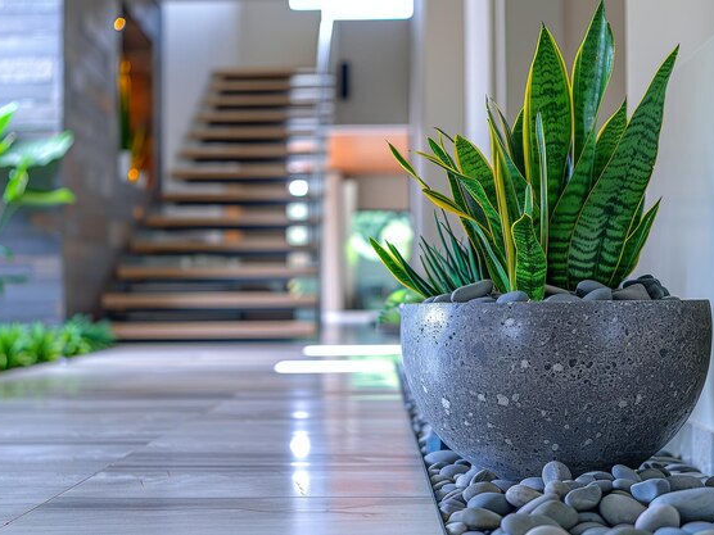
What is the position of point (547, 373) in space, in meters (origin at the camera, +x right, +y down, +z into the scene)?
(0.24, 0.13, 1.12)

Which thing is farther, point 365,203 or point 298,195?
point 365,203

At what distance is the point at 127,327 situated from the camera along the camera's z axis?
4925 mm

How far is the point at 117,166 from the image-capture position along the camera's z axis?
5.31 m

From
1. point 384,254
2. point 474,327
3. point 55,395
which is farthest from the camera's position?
point 55,395

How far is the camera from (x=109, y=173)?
5138mm

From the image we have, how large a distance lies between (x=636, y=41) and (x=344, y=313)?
9670mm

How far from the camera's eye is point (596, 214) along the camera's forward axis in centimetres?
121

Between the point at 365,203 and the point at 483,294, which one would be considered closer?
the point at 483,294

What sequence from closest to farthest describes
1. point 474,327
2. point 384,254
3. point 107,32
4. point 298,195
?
point 474,327, point 384,254, point 107,32, point 298,195

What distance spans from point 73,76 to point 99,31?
0.64m

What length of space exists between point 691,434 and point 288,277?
4.00 metres

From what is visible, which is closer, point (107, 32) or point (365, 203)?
point (107, 32)

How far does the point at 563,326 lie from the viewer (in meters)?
1.11

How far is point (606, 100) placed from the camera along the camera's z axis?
2.17 meters

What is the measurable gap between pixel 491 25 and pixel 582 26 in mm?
282

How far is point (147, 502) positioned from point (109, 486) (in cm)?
13

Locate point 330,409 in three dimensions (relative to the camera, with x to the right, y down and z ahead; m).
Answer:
(-0.06, 0.34, 2.08)

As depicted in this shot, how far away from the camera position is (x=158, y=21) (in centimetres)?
659

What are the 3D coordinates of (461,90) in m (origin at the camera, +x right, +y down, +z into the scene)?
(0.42, -0.71, 3.52)

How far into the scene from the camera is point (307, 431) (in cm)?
173

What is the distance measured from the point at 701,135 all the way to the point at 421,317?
56 cm

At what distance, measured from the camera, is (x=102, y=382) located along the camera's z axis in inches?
110
